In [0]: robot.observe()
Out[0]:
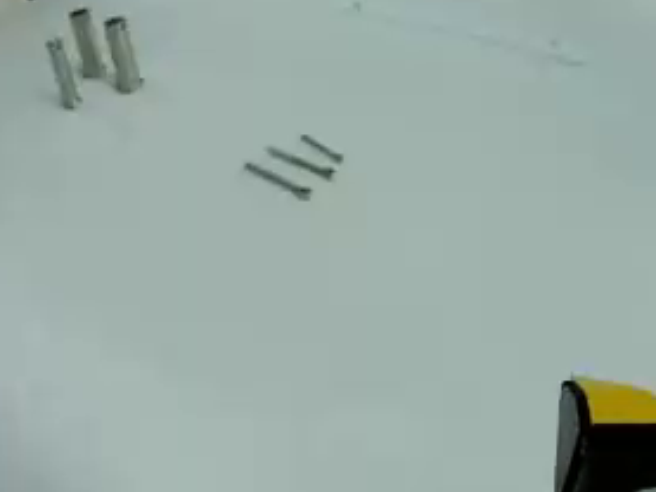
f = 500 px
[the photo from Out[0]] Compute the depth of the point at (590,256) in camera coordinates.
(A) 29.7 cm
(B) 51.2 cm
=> A
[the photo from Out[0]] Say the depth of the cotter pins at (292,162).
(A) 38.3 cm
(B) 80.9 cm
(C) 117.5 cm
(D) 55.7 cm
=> A
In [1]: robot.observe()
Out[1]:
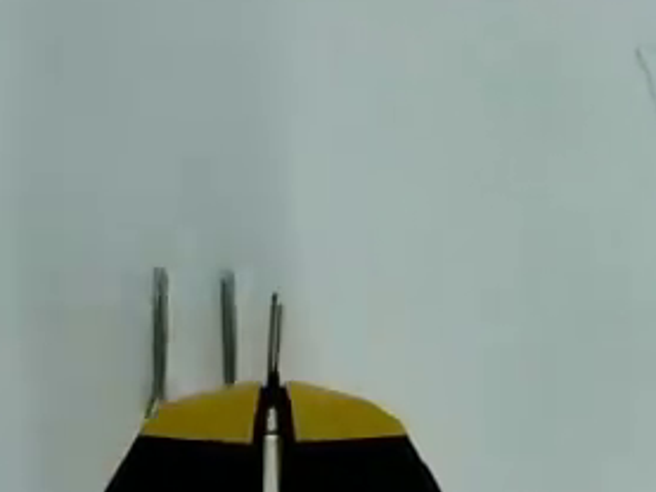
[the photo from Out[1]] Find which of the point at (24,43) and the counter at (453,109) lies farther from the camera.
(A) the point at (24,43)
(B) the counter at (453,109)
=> B
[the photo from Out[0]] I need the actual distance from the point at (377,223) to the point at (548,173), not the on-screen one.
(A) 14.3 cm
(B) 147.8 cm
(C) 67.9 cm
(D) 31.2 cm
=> A
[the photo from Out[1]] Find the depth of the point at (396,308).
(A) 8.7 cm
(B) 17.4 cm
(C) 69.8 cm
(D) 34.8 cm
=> B
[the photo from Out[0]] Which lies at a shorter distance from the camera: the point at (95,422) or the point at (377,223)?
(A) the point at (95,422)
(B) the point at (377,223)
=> A
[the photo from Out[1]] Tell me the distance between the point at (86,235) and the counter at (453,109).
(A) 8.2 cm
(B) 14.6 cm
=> B
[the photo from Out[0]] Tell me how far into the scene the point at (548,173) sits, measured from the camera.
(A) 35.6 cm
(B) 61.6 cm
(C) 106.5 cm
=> A
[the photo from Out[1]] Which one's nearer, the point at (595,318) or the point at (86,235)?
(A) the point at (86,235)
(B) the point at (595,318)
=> A
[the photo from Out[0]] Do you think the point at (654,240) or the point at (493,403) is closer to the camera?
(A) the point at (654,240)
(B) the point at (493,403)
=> B
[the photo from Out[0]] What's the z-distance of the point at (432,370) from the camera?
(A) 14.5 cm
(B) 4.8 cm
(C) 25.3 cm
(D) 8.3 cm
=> C
